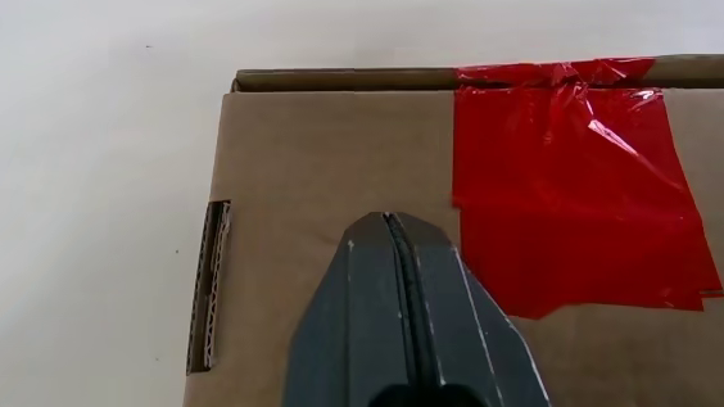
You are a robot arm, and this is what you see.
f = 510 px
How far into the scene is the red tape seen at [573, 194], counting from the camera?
10.0 cm
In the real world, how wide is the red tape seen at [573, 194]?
4.7 cm
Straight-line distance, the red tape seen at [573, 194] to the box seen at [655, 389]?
3.7 cm
